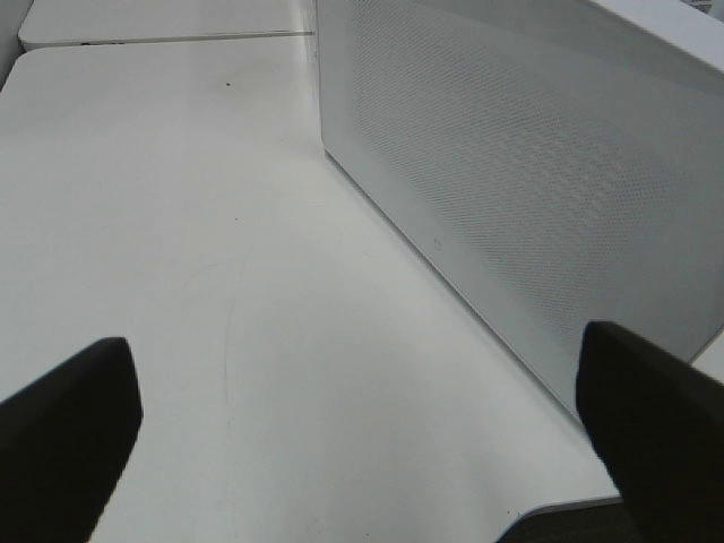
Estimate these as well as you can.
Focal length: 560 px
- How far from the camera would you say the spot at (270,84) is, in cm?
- ~63.1 cm
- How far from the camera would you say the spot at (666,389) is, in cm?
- ~9.2 cm
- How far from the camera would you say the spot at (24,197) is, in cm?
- ~50.5 cm
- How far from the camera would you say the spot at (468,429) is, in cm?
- ~37.2 cm
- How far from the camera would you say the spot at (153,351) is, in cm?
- ~40.6 cm
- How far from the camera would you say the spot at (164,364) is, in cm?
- ~39.8 cm
